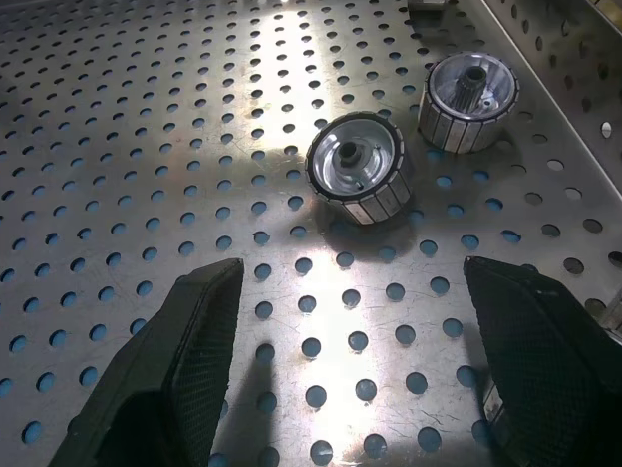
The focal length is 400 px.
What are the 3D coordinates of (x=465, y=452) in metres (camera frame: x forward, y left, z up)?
(0.104, -0.042, -0.059)

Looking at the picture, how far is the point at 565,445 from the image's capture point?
65 millimetres

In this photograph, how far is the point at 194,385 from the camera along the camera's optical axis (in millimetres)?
69

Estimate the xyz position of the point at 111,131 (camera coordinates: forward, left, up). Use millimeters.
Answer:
(201, 103, 53)

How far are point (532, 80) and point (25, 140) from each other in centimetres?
25.8

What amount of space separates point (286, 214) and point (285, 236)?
1.1 cm

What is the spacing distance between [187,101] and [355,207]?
0.123 metres

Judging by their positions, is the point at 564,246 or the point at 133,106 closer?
the point at 564,246

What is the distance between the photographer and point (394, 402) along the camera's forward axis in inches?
4.46

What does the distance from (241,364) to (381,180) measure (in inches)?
2.96

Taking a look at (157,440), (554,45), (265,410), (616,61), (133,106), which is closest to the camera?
(157,440)

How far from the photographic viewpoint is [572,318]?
6.8 cm

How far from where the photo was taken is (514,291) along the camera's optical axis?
0.080m

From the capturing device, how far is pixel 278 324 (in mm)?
132

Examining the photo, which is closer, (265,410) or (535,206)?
(265,410)

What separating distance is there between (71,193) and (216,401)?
143 mm

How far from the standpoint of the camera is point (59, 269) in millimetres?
156

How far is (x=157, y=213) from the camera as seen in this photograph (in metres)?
0.165

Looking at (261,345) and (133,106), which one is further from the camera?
(133,106)

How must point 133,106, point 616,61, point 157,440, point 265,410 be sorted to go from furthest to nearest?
point 133,106
point 616,61
point 265,410
point 157,440

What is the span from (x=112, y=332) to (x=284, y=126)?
11.5 centimetres

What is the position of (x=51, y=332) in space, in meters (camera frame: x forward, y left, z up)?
(0.141, 0.094, -0.036)

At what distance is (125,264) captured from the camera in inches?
6.02
